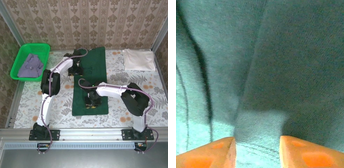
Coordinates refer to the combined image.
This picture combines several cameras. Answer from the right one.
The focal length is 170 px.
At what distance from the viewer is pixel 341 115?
0.085 meters

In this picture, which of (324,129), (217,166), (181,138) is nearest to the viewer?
(217,166)

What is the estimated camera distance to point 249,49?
76 mm

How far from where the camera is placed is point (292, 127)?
0.304ft

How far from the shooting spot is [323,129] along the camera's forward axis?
9.2 cm

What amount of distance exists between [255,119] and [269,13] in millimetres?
54

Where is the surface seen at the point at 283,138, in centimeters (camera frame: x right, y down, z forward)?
(1.1, 2.7, 8.6)

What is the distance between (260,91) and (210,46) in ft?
0.104

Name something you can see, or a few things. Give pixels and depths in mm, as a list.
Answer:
- dark green t-shirt (312, 51): 70 mm

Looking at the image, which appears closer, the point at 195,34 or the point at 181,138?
the point at 195,34

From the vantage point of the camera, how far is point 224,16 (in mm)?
70

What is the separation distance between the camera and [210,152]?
7.4 centimetres

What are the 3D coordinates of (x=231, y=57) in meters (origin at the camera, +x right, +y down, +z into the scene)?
(-0.013, -0.012, 0.080)

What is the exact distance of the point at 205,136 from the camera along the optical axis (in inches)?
4.44

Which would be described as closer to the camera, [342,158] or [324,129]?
[342,158]

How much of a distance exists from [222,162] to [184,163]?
0.015 meters

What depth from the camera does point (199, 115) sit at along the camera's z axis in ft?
0.332

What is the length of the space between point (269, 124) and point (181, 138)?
0.064 m
